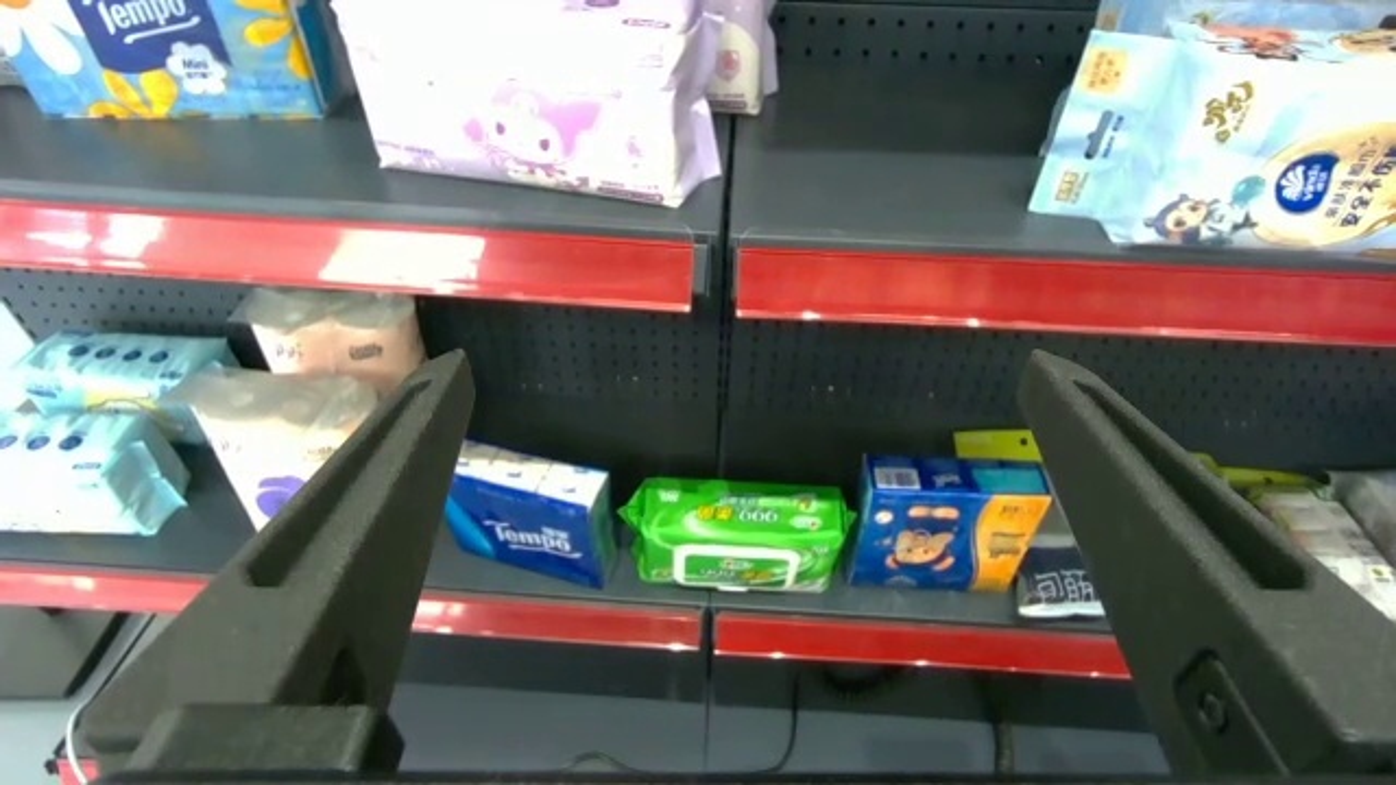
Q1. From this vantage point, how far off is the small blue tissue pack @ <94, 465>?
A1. Roughly 65 centimeters.

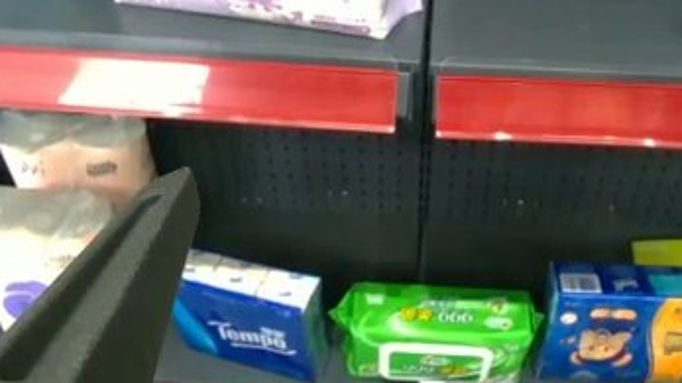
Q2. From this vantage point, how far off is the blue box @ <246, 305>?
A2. Roughly 59 centimeters.

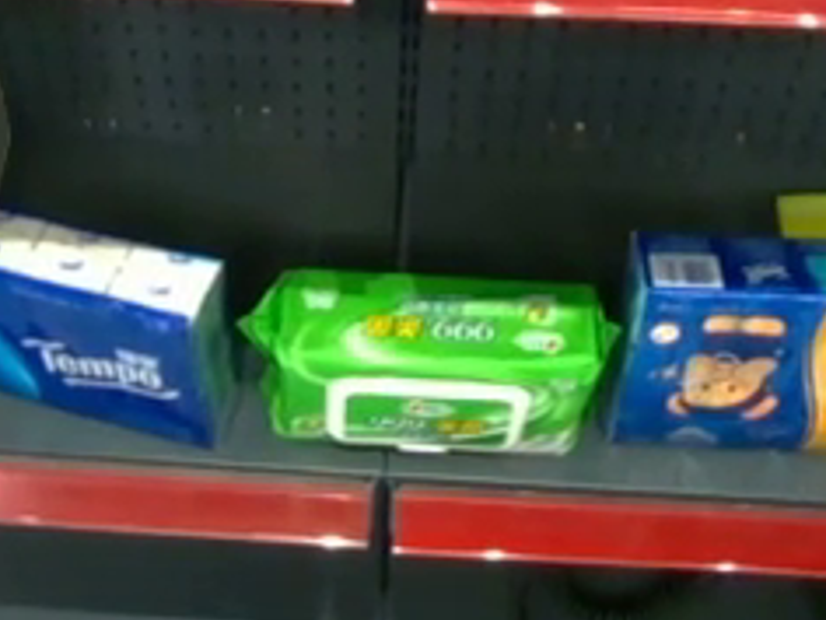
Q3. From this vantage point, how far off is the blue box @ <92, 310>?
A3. Roughly 59 centimeters.

